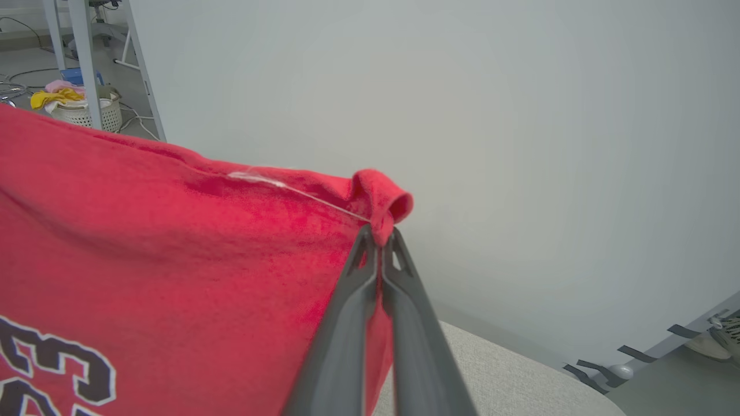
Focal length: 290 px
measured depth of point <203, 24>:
51 cm.
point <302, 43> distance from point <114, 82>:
217 cm.
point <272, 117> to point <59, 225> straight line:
45 cm.
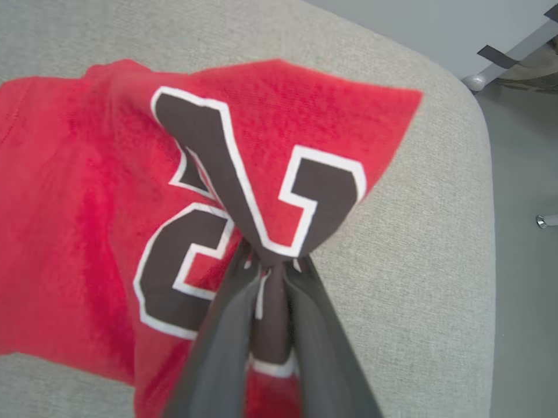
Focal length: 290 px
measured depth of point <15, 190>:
13 cm.
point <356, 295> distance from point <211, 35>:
24 cm.
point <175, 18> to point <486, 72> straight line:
55 cm.
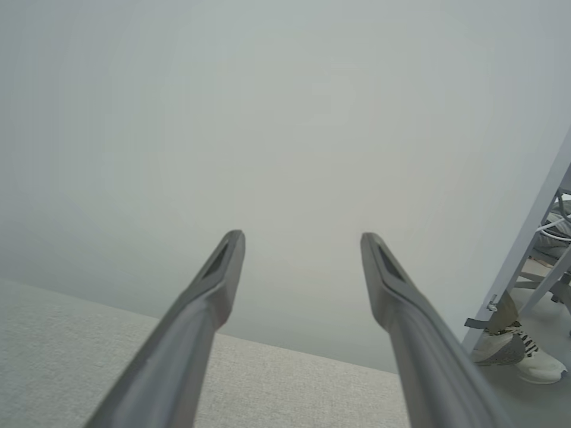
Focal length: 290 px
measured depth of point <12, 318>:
35 cm.
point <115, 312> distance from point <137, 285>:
24 cm.
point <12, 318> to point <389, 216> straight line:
58 cm.
